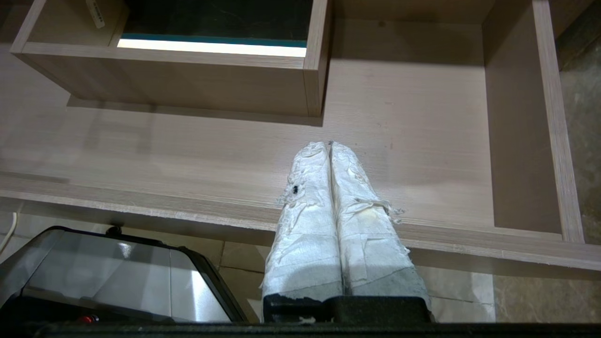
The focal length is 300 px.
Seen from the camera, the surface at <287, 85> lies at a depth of 0.40 meters.
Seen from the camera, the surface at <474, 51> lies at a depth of 0.48 meters.
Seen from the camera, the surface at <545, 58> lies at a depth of 0.35 meters.
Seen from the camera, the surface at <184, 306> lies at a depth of 0.41 meters.
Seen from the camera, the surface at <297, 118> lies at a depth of 0.47 meters.
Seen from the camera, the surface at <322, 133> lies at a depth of 0.46 meters.
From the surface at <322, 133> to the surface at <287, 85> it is 0.10 meters.
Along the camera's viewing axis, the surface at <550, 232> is 0.30 meters out.
